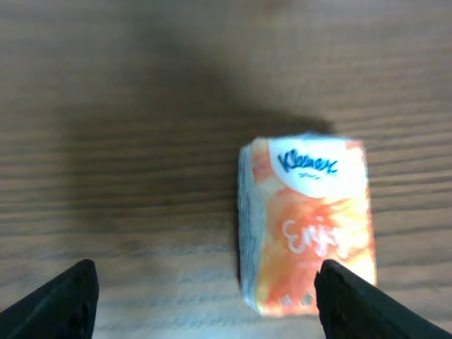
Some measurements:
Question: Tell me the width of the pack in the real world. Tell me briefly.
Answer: Roughly 57 mm.

